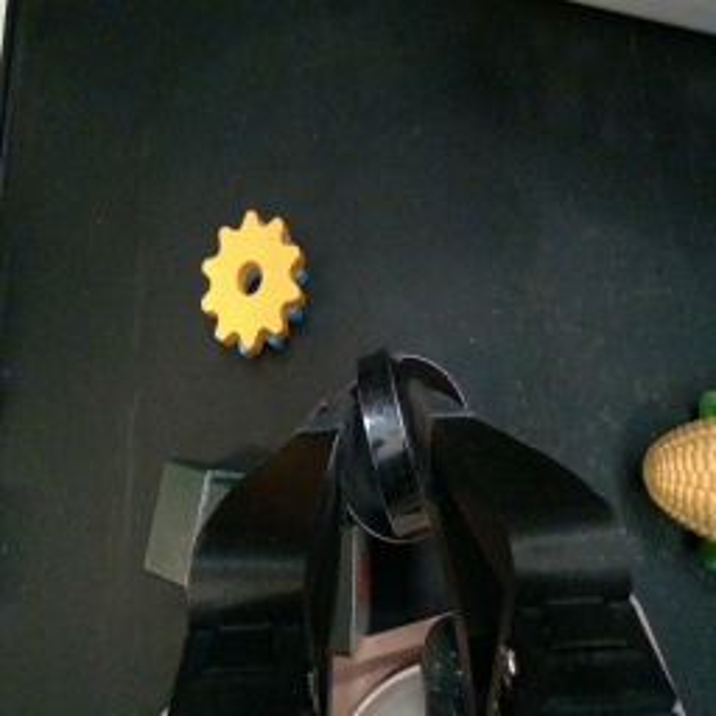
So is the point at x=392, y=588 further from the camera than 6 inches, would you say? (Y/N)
Y
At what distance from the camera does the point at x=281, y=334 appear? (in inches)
8.1 inches
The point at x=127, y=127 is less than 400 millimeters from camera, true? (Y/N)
Y
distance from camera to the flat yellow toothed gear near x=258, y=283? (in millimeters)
225 millimeters
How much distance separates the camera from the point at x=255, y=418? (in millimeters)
212 millimeters
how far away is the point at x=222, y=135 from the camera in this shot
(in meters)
0.250 meters
